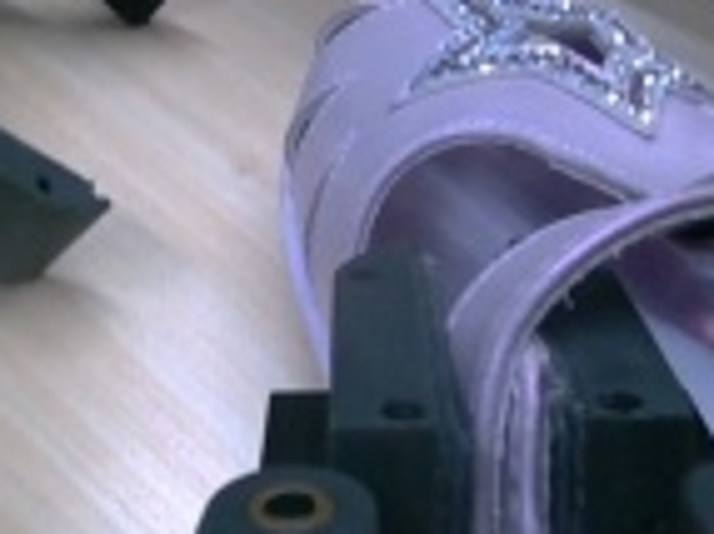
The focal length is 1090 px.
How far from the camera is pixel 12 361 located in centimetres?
16.9

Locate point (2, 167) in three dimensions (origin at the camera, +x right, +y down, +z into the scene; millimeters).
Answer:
(-52, -15, 159)

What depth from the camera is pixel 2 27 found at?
0.24 m

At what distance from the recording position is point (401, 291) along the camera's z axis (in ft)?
0.32

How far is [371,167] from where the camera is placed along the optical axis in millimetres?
132

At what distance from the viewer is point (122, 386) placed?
0.17 metres

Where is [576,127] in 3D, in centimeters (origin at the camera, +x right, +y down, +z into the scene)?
(2.4, -1.5, 11.8)

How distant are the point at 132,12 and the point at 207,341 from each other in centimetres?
9.5

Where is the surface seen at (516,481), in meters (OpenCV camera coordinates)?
(0.012, 0.016, 0.083)

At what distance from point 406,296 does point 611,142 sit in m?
0.03

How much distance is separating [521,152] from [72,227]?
0.08 m

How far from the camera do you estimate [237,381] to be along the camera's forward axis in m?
0.17

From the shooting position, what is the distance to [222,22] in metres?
0.24

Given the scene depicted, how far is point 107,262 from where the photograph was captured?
0.608 feet

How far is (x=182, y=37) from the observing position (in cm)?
23.6
